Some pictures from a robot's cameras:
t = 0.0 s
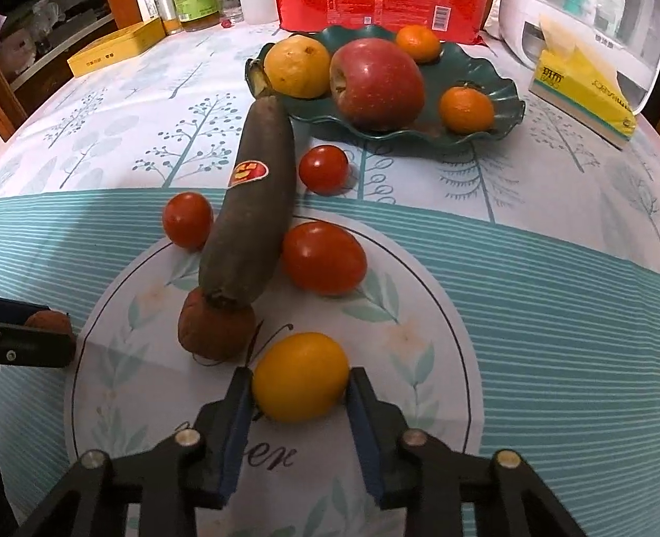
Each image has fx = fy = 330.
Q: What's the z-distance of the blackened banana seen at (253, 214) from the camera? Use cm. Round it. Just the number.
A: 13
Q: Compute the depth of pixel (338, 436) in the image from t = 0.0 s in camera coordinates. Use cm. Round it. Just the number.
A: 11
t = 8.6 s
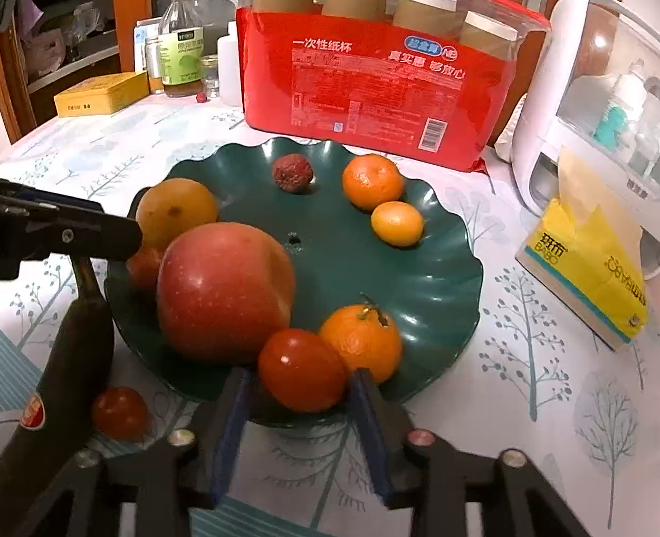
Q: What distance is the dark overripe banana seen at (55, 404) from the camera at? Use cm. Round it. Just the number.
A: 9
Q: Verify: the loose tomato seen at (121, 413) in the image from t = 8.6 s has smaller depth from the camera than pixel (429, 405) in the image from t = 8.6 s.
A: Yep.
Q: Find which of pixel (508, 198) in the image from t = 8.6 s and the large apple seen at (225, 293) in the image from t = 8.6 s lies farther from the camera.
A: pixel (508, 198) in the image from t = 8.6 s
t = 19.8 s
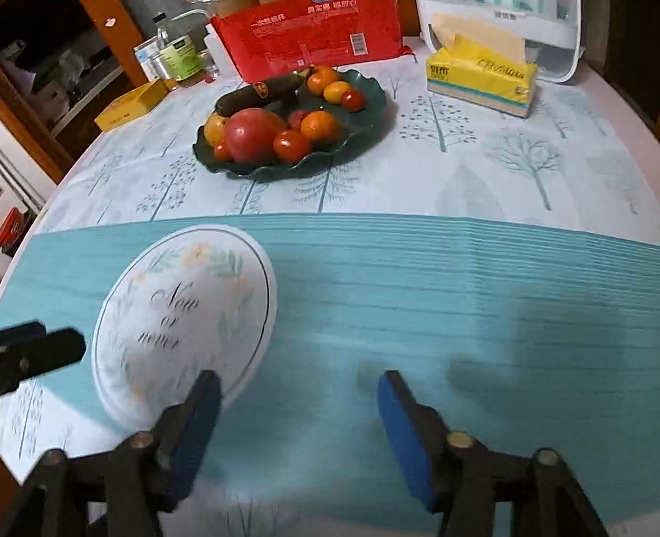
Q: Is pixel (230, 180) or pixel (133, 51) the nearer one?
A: pixel (230, 180)
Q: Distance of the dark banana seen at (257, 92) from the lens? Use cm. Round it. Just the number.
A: 34
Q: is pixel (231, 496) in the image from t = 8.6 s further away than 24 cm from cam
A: Nope.
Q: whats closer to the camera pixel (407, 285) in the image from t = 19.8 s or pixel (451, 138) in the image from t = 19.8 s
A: pixel (407, 285) in the image from t = 19.8 s
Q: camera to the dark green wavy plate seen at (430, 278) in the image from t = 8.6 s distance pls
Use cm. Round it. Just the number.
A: 20
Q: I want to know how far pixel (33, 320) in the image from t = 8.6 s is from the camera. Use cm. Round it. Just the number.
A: 15
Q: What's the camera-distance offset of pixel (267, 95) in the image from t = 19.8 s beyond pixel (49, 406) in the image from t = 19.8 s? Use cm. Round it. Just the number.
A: 12
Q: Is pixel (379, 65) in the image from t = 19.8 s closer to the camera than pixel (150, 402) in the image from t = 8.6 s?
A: Nope.
